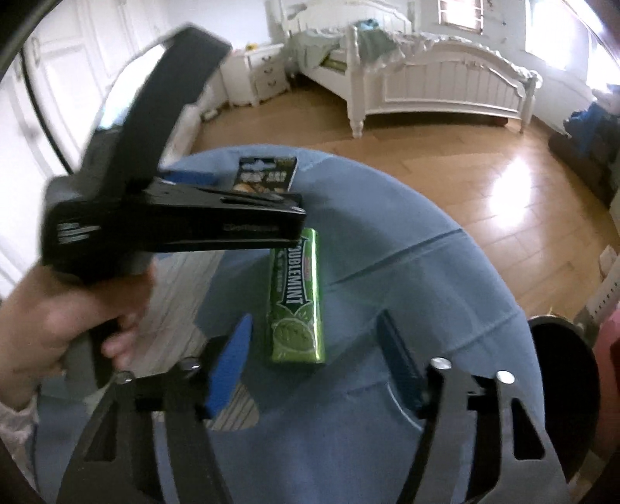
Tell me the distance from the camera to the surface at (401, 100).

116.5 centimetres

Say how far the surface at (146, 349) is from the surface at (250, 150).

21.3 centimetres

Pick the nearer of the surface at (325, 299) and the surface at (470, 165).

The surface at (325, 299)

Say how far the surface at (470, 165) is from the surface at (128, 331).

155.0 centimetres

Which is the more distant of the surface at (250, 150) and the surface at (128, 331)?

The surface at (250, 150)

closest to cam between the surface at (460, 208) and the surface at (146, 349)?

The surface at (146, 349)

